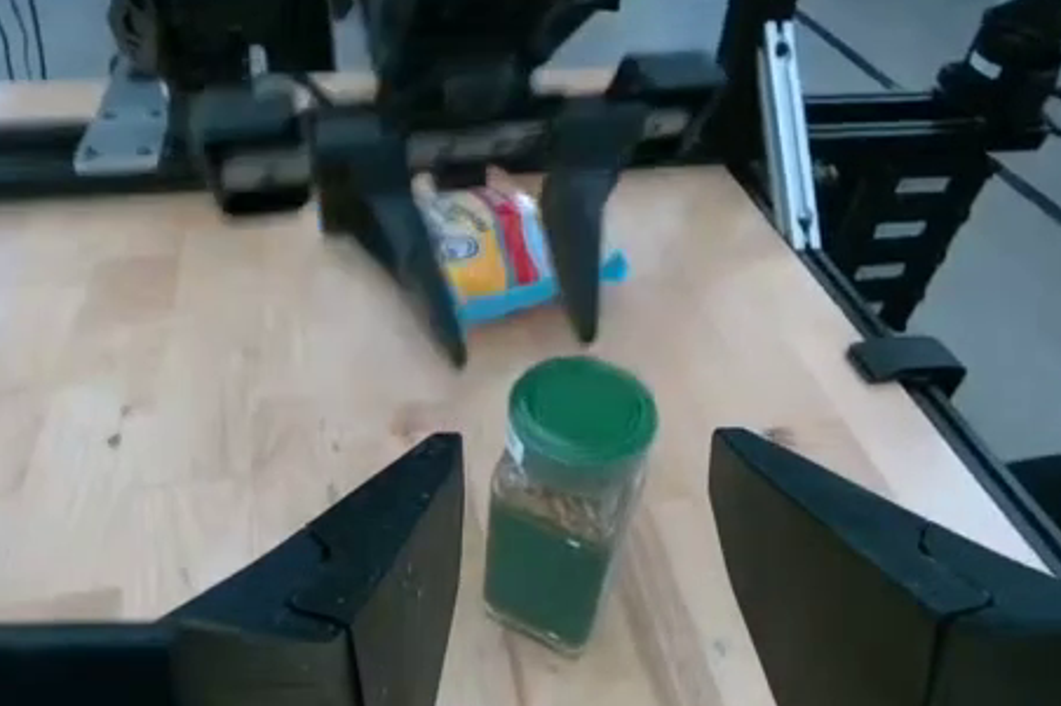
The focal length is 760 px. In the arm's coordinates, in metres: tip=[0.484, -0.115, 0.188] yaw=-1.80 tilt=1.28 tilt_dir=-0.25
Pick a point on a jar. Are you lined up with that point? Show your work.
Jar: at (566, 498)
Where the gripper would land if lowered straight down: below the picture
Gap right in the picture: about 0.013 m
Gap up in the picture: about 0.071 m
Picture right, in the arm's axes = (cos(yaw), sin(yaw)) = (cos(-1.80), sin(-1.80)) = (-0.227, -0.974)
Picture up, in the arm's axes = (-sin(yaw), cos(yaw)) = (0.974, -0.227)
Move = gap right * picture right + gap up * picture up = 0.013 * (-0.227, -0.974) + 0.071 * (0.974, -0.227) = (0.066, -0.029) m
New position = tip + move = (0.484, -0.115) + (0.066, -0.029) = (0.550, -0.144) m
Distance to move = sqrt(0.066^2 + (-0.029)^2) = 0.072 m
Lined up (within 0.02 m)? 0.072 >= 0.02, so no
